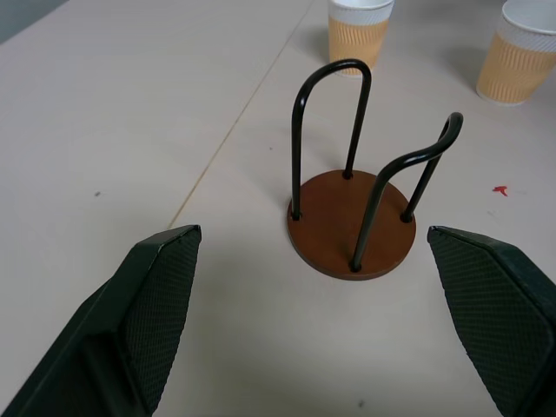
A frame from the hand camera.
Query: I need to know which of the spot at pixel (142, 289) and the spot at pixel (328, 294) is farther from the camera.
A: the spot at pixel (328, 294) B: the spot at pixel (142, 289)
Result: A
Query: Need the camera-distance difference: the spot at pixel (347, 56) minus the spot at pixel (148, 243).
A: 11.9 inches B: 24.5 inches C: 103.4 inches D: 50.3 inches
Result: A
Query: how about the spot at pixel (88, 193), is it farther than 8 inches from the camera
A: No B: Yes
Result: B
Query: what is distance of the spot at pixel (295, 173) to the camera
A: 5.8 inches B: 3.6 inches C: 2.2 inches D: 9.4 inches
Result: D
